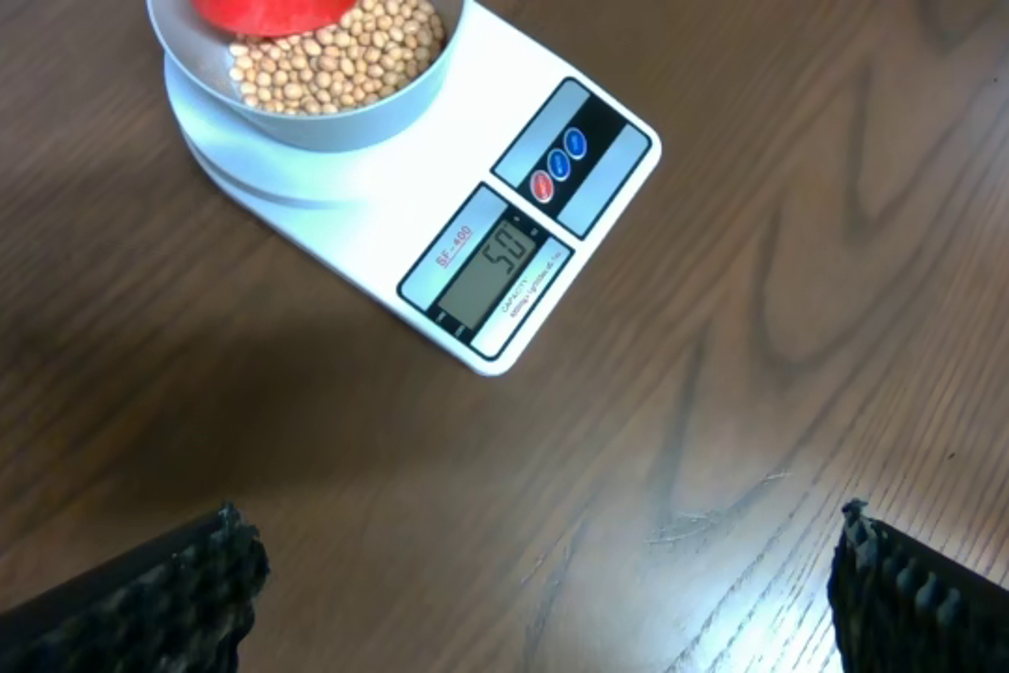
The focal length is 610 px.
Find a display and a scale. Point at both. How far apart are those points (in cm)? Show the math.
Display: at (503, 255), depth ≈ 28.2 cm
Scale: at (458, 215), depth ≈ 28.0 cm
Offset in the image plane ≈ 2.7 cm
Depth offset = 28.2 − 28.0 = 0.2 cm
Straight-line distance = √(offset in the image plane² + depth offset²) = √(2.7² + 0.2²) = 2.7 cm
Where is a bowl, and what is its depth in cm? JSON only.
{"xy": [342, 131], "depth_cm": 23.3}
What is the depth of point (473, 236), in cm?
28.0
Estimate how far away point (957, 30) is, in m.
0.368
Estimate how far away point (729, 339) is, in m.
0.305
